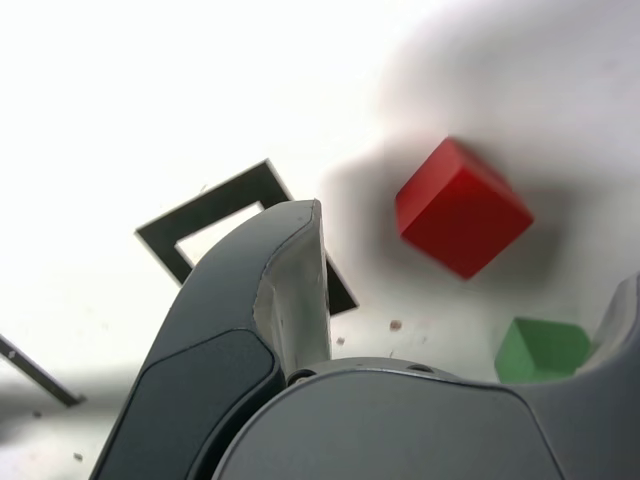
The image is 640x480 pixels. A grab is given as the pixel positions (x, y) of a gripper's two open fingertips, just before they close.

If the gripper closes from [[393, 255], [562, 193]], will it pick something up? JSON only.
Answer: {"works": true}

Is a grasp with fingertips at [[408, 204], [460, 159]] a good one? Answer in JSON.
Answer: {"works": false, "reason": "too_narrow"}

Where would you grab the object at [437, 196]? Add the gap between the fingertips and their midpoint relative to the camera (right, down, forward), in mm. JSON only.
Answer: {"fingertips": [[358, 194], [533, 225]], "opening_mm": 87, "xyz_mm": [63, -15, 191]}

